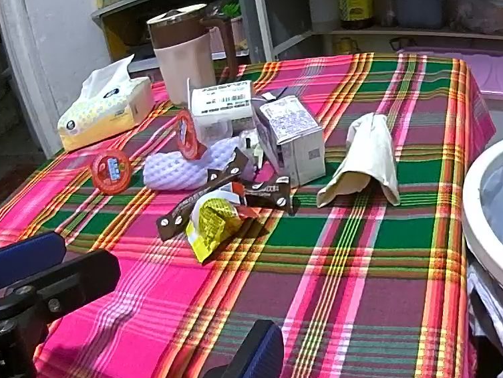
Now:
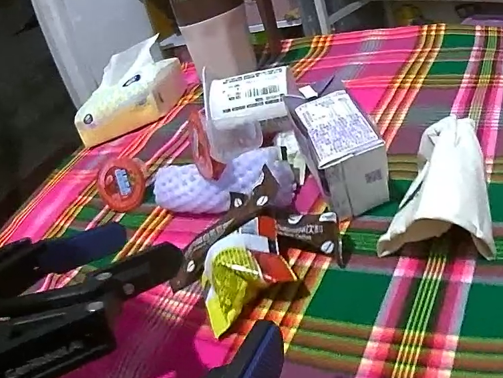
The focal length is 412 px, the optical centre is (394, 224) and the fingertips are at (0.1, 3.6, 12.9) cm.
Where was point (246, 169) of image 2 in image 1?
[220, 152]
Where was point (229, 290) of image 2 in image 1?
[212, 226]
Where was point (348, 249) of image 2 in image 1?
[296, 205]
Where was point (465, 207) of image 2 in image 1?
[376, 167]
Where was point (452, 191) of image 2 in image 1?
[368, 157]
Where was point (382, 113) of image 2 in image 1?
[320, 119]
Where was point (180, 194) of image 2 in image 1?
[165, 174]
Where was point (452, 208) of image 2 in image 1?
[367, 166]
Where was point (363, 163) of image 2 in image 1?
[307, 142]
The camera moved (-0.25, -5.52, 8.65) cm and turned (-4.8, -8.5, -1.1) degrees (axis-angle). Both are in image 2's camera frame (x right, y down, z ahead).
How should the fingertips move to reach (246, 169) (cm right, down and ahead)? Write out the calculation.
Same point in image 1: (220, 152)
Lens distortion: too large to triangulate
Estimated depth: about 24.2 cm
Right of the camera: about -9.2 cm
Down from the camera: about -3.4 cm
From the fingertips = (right, down, depth) - fingertips = (-9.2, -3.4, 24.2) - (0.1, 3.6, 12.9) = (-9.3, -7.0, 11.3) cm
Is that point where the fingertips would close? no
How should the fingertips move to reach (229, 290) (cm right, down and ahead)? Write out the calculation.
Same point in image 1: (212, 226)
Lens distortion: large, but it mostly cancels out here
Corrected for the turn = (212, 226) rotated by (4.8, 8.5, 1.1) degrees = (281, 189)
Disparity in y = 189 - 290 = -101 px
Pixels from centre = 189 - 224 = -35 px
Depth = (focal length * move down - pixels from centre * move ahead) / disparity = (412 * (-5.52) - (-35) * 8.65) / (-101) = (-2274.24 - (-302.75)) / (-101) = -1971.49 / (-101) = 19.5 cm
Right of the camera: about -8.3 cm
Down from the camera: about 3.3 cm
From the fingertips = (right, down, depth) - fingertips = (-8.3, 3.3, 19.5) - (0.1, 3.6, 12.9) = (-8.4, -0.3, 6.6) cm
Is that point where the fingertips would close? no
